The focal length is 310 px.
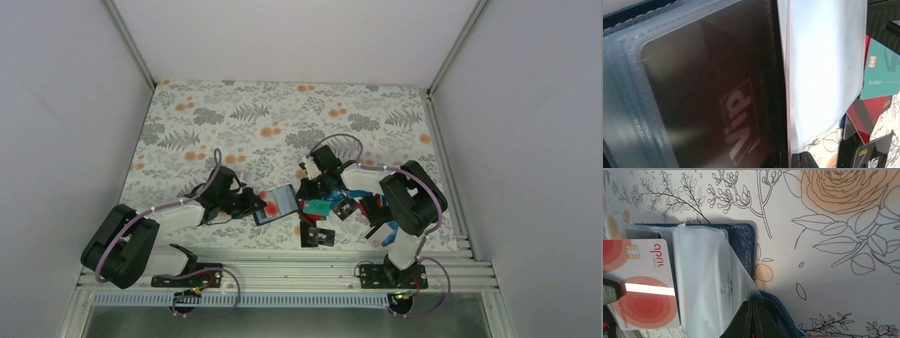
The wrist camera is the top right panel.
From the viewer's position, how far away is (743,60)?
0.103 metres

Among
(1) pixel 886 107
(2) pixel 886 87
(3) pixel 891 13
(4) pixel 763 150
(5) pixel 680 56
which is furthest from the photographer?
(1) pixel 886 107

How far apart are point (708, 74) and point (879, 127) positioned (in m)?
0.216

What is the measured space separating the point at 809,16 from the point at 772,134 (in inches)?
2.07

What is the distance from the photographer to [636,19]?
0.089 m

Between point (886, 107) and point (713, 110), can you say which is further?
point (886, 107)

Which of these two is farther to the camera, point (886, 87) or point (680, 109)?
point (886, 87)

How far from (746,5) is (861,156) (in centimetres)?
19.3

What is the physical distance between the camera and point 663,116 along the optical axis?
0.089m

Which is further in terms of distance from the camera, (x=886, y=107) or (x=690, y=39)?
(x=886, y=107)

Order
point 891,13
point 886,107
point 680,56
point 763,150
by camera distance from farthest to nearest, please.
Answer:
point 886,107 → point 891,13 → point 763,150 → point 680,56

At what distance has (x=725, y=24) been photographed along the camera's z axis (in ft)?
0.305

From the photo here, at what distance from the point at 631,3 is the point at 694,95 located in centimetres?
3.2

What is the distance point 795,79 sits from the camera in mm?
133

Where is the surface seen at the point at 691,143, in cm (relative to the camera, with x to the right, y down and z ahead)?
(-1.8, 1.8, 9.9)

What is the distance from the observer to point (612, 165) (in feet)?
0.296

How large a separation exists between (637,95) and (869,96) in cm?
17.6

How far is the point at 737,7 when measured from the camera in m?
0.094

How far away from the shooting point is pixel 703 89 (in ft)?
0.312

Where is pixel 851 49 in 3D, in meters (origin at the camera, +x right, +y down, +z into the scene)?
(0.051, -0.018, 0.152)

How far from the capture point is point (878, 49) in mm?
211

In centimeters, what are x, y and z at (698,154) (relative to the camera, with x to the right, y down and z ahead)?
(-1.7, 2.2, 10.2)
